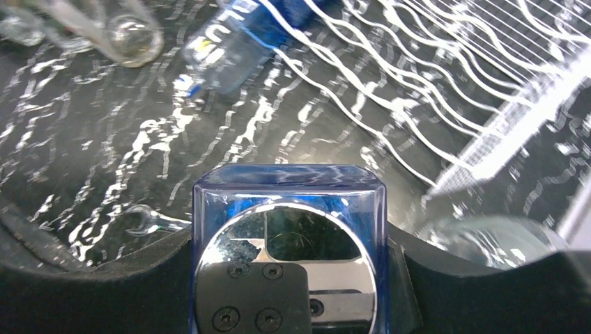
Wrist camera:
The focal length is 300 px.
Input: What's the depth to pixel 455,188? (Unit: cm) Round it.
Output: ~38 centimetres.
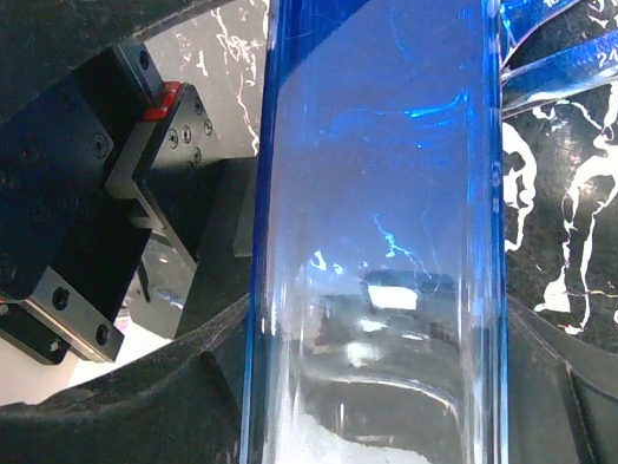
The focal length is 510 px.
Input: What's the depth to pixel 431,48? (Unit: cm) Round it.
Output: ~12 centimetres.
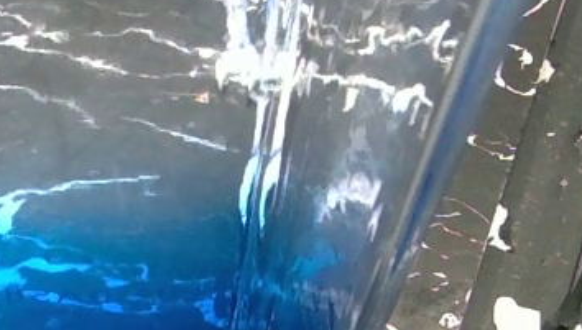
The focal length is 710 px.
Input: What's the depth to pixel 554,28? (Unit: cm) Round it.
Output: ~39 centimetres.
